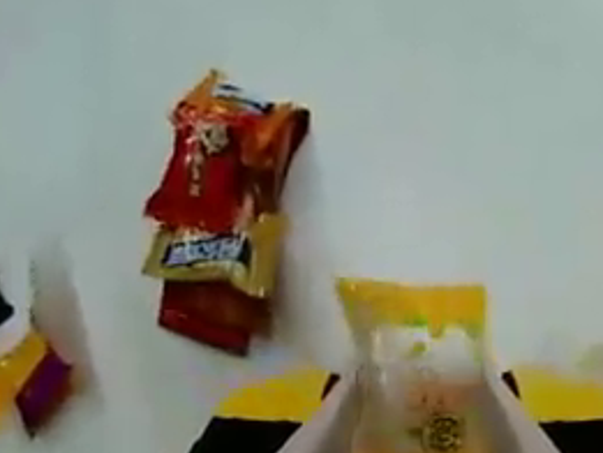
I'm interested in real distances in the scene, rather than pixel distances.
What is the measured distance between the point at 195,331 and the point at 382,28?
6.22 inches

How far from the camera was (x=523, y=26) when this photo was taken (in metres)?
0.198

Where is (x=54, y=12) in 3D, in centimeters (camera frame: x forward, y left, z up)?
(29.9, 18.9, 14.0)

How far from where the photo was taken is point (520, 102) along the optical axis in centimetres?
18.2

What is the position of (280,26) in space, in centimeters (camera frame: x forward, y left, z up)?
(23.3, 1.3, 9.9)

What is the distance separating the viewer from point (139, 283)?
0.191 m

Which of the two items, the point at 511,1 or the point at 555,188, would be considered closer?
the point at 555,188

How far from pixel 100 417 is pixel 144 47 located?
189 mm

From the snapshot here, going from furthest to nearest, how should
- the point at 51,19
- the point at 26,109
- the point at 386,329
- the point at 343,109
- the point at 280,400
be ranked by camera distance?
the point at 51,19, the point at 26,109, the point at 343,109, the point at 386,329, the point at 280,400

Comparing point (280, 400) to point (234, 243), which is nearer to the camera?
point (280, 400)

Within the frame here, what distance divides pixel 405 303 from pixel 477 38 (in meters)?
0.135

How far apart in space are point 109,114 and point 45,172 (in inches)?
1.84

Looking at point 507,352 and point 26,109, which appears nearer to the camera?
point 507,352

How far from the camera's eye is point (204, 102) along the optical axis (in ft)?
0.532

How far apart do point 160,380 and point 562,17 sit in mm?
239

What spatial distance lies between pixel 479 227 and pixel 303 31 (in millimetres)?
131

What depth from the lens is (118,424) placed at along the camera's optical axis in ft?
0.555

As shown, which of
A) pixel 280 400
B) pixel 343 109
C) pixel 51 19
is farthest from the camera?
pixel 51 19

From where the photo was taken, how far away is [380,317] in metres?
0.138

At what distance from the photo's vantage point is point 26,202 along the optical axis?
8.91 inches

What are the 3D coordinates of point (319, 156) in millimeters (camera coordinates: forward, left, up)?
(194, -7, 28)

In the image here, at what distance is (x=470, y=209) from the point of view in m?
0.169

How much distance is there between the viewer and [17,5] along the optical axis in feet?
1.066
